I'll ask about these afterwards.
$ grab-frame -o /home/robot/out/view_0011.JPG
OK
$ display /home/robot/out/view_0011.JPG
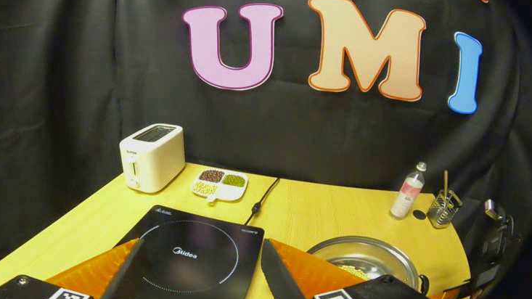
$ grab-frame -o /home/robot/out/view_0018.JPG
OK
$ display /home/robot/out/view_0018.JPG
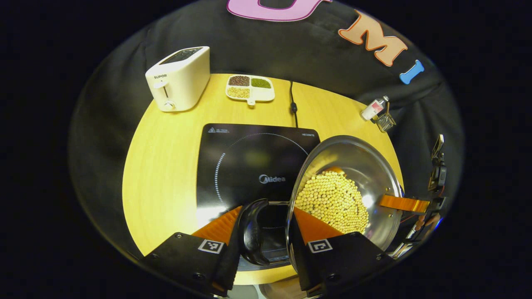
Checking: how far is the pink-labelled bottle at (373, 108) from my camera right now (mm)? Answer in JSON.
{"value_mm": 419}

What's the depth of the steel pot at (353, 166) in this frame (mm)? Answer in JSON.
{"value_mm": 210}

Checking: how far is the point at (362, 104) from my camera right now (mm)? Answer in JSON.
{"value_mm": 574}

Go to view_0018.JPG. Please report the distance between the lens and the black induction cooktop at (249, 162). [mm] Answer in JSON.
{"value_mm": 224}

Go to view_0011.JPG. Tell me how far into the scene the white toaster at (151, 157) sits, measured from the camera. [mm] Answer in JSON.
{"value_mm": 526}

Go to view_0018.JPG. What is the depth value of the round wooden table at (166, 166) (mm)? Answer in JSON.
{"value_mm": 220}

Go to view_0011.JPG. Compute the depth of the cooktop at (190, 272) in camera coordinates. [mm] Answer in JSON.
{"value_mm": 319}

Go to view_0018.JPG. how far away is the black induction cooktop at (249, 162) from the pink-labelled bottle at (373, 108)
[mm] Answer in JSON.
{"value_mm": 592}

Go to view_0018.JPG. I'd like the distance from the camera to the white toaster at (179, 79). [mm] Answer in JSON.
{"value_mm": 190}

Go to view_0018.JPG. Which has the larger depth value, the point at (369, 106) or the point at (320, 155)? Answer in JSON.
{"value": "point at (369, 106)"}

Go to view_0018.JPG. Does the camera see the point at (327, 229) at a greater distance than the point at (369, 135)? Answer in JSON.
{"value": false}

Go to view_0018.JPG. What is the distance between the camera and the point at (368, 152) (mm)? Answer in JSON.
{"value_mm": 181}

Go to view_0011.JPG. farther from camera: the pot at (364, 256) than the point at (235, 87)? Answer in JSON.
{"value": false}

